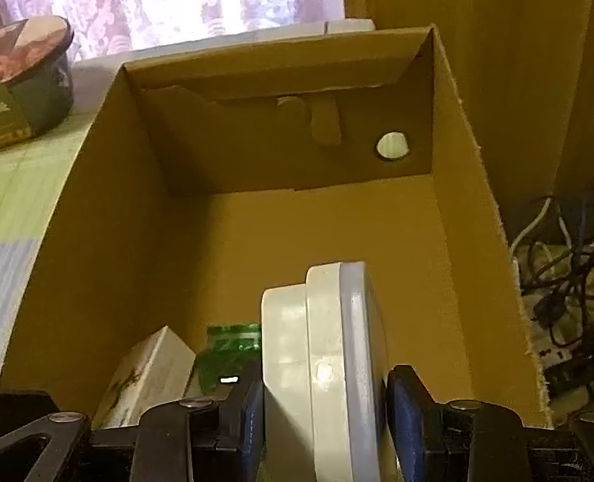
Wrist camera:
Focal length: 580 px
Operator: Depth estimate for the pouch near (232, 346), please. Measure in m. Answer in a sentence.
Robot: From the viewpoint of this photo, the pouch near (232, 346) is 0.357 m away.
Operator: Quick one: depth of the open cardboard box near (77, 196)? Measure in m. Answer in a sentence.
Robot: The depth of the open cardboard box near (77, 196) is 0.312 m.
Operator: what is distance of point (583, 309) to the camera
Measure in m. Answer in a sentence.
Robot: From the lens, point (583, 309) is about 0.661 m away.
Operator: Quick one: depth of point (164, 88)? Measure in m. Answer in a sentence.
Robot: The distance from the camera to point (164, 88) comes out to 0.388 m.
